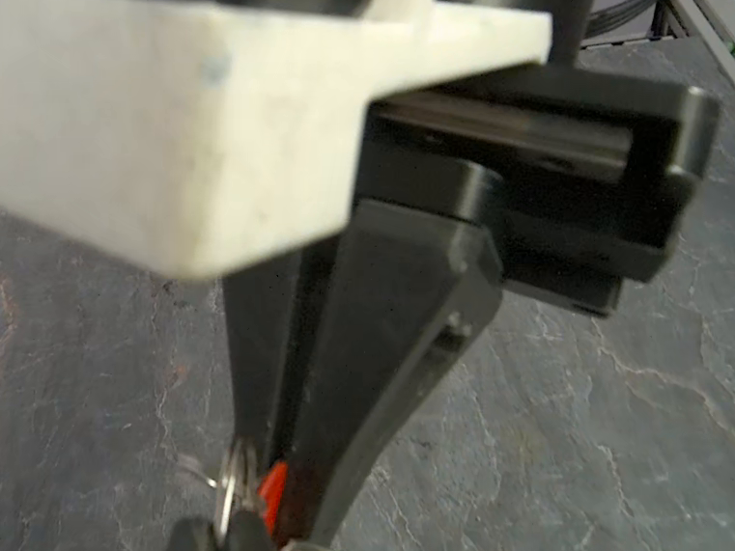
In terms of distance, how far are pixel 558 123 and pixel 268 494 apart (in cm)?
8.0

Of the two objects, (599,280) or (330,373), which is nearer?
(330,373)

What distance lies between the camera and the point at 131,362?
1.455 feet

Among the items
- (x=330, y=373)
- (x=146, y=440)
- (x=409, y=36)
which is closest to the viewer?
(x=409, y=36)

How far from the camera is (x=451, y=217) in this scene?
0.11 m

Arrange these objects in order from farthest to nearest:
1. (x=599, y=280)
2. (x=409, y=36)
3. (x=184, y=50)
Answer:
1. (x=599, y=280)
2. (x=409, y=36)
3. (x=184, y=50)

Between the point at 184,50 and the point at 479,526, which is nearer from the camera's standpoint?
the point at 184,50

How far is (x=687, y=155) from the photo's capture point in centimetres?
11.5

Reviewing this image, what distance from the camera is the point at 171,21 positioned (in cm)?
4.4

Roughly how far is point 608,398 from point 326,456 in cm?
31.8

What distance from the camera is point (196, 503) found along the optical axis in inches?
15.07

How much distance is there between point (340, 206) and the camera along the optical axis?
6.8 centimetres

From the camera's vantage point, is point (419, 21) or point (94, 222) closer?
point (94, 222)

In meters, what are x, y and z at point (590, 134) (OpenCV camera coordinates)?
(0.035, -0.022, 0.117)

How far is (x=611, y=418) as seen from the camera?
0.41 meters

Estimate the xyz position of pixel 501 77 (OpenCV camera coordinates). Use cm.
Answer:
(2.2, -3.2, 11.7)

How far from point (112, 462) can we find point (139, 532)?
4.7cm

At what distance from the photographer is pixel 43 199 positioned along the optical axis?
52 mm

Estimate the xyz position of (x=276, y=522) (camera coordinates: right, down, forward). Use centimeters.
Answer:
(-1.9, 4.4, 13.1)

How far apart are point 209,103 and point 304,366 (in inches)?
3.40

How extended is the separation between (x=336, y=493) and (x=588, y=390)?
0.31 m

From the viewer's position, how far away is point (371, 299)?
4.62 inches

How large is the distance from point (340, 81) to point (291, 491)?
0.289 feet
